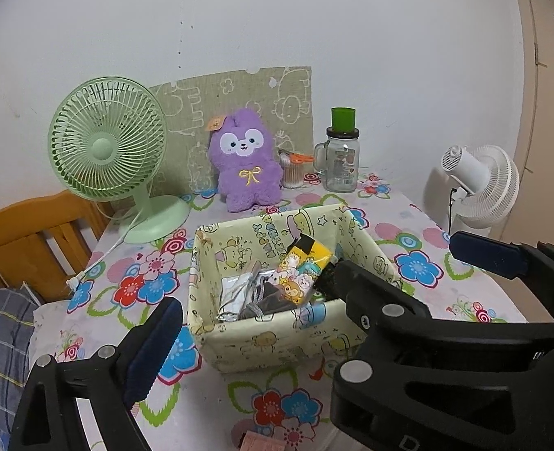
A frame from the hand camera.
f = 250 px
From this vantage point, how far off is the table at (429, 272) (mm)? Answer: It's 337 mm away.
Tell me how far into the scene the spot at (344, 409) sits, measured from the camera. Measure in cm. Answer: About 4.6 cm from the camera.
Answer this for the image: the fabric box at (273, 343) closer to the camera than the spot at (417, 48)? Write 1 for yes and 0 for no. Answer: 1
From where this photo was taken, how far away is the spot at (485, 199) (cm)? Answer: Maybe 56.7 cm.
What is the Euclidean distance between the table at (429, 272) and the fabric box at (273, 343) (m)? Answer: Roughly 0.278 m.
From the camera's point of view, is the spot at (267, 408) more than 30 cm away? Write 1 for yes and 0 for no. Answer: 0
